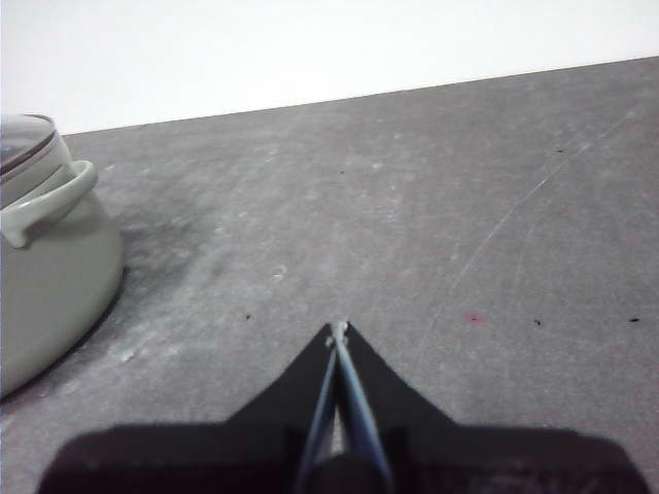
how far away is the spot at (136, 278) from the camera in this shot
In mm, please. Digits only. 412
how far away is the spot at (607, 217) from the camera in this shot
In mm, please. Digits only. 359
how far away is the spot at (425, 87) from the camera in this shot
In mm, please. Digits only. 730
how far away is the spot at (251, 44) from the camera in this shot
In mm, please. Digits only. 747
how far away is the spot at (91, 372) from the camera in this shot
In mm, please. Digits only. 322
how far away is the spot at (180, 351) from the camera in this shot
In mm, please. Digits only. 322
